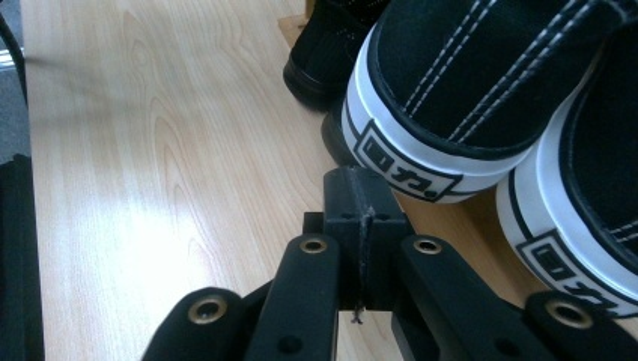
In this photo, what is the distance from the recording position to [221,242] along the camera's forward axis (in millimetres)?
305

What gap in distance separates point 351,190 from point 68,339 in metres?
0.29

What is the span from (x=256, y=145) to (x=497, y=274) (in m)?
0.27

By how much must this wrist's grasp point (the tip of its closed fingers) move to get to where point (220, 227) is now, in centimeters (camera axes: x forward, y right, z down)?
(19.9, -10.2, 3.9)

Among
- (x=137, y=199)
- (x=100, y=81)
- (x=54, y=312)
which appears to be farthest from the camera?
(x=100, y=81)

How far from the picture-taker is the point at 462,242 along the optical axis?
321 mm

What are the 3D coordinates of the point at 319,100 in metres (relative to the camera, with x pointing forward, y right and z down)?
(0.349, 0.001, -0.085)

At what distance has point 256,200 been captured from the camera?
0.33m

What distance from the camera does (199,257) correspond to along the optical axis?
0.976 ft

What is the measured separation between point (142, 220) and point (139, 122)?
0.12 metres

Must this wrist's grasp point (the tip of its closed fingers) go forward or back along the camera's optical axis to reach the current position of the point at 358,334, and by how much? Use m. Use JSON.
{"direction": "forward", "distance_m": 0.168}

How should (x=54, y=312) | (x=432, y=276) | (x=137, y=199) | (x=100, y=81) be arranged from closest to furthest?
(x=432, y=276) < (x=54, y=312) < (x=137, y=199) < (x=100, y=81)

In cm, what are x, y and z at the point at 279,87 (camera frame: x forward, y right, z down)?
(39.2, -4.7, -11.0)

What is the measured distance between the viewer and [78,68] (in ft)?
1.25

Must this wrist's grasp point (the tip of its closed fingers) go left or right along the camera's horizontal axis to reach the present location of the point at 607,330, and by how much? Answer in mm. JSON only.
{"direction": "right", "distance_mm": 37}

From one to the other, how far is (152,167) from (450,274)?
13.11 inches

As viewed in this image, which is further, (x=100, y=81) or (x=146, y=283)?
(x=100, y=81)

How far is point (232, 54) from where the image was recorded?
40.9cm

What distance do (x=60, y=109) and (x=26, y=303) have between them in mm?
199

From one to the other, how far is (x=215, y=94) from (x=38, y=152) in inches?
7.37

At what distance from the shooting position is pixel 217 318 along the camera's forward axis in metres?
0.06

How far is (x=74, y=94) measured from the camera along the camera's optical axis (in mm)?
364

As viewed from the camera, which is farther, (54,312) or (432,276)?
(54,312)

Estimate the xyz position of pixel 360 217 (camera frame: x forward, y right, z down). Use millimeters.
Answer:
(83, 11, 9)

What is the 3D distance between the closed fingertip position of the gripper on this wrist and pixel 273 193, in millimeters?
226

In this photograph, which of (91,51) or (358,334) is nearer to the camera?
(358,334)

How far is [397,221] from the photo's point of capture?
8.1 cm
